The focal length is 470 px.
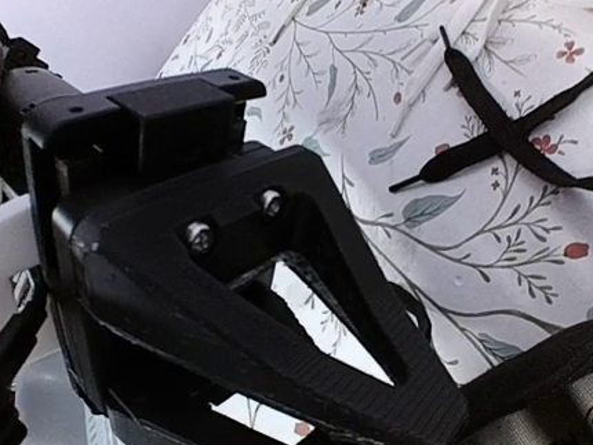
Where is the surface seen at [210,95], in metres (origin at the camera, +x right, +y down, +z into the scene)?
(-0.021, -0.031, 0.112)

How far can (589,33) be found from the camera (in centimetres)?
16.8

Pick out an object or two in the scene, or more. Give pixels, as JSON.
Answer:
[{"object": "loose black lace", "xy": [523, 143]}]

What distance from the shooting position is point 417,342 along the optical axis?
0.305ft

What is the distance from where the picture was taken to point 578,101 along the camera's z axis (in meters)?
0.16

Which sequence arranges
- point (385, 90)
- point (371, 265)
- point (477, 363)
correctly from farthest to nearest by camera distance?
point (385, 90) → point (477, 363) → point (371, 265)

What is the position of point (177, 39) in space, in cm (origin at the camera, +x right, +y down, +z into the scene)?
(-18.3, -28.1, 66.8)

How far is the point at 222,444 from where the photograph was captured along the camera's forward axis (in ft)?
0.35

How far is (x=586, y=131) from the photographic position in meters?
0.16

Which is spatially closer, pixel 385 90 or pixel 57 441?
pixel 385 90

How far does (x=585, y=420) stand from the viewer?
0.11 metres

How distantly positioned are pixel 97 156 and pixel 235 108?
39 mm

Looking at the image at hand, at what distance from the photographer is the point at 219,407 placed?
0.26 m

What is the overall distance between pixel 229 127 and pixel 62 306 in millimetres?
62

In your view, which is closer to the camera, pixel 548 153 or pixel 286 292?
pixel 548 153

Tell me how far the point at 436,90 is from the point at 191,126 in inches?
6.21

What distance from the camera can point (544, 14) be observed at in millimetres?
189

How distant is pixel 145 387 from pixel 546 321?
132 millimetres
